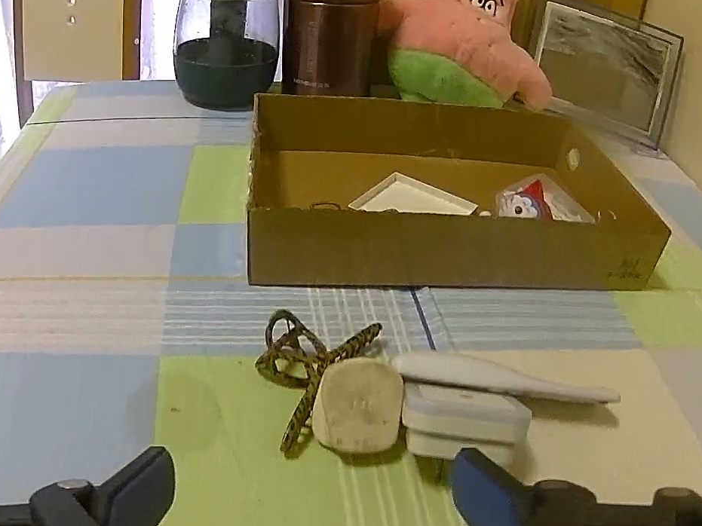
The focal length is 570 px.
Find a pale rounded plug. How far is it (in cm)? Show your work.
Position in the image: (357, 409)
Edges: (352, 455), (363, 357)
Size in the image = √((363 - 352)² + (455 - 357)²) = 99 px
Real size ≈ 5.1 cm
Distance = focal length · real size / size in the image = 570 · 5.1 / 99 = 29.4 cm
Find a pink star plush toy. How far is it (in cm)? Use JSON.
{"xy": [470, 33], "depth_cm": 57.1}
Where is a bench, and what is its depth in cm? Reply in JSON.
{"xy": [44, 309], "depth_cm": 36.1}
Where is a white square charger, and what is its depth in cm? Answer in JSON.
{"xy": [462, 425], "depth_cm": 25.9}
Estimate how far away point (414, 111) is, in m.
0.530
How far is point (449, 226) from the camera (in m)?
0.373
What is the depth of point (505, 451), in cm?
26.0
